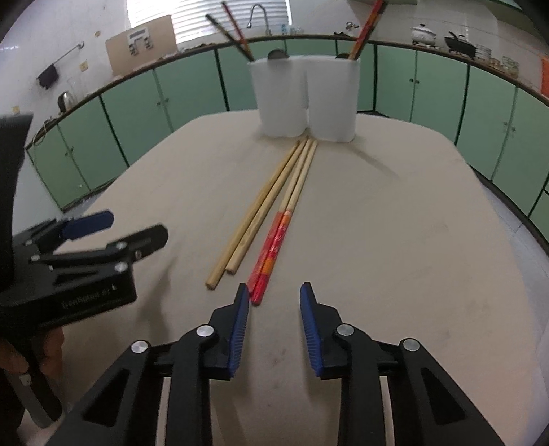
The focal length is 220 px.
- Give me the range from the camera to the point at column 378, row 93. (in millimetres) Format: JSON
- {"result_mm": 1628}
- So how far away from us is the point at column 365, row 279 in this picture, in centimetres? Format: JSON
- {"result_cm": 13.4}
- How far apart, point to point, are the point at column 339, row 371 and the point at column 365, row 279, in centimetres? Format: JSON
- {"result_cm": 8.3}
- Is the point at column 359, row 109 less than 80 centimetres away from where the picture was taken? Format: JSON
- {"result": false}
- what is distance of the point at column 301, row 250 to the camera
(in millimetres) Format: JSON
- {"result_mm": 160}
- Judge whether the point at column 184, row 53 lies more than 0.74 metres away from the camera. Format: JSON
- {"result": true}
